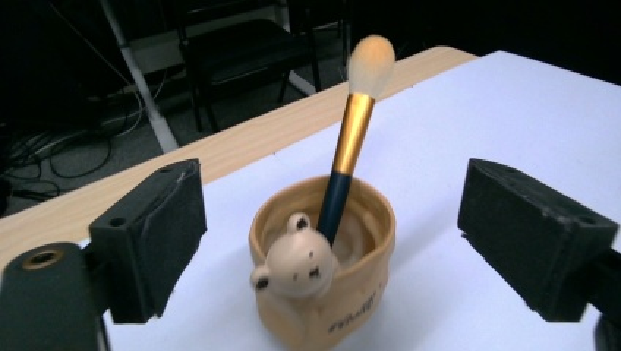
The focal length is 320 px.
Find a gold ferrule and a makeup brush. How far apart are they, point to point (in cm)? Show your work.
Gold ferrule: at (359, 107), depth: about 17.7 cm
Makeup brush: at (371, 60), depth: about 17.6 cm
Offset across the image: about 2.6 cm
Depth offset = 17.7 - 17.6 = 0.1 cm
Distance = sqrt(offset across the image^2 + depth offset^2) = sqrt(2.6^2 + 0.1^2) = 2.6 cm
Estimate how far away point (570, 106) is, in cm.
36.2
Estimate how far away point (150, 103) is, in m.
1.439
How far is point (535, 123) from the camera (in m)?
0.342
